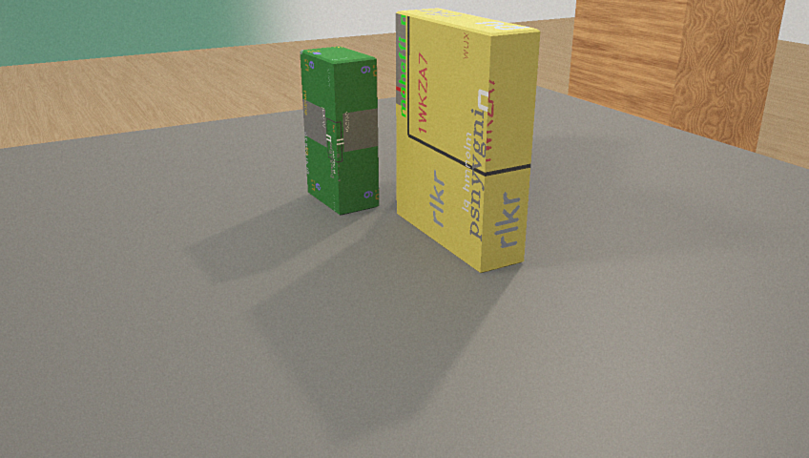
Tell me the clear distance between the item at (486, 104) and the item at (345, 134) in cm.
1.2
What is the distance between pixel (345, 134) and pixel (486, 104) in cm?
8.2
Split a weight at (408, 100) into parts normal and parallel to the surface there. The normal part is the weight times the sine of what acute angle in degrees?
0
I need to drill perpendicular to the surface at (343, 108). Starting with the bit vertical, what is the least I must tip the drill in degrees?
90
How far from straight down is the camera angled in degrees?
66
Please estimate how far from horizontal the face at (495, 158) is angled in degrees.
90
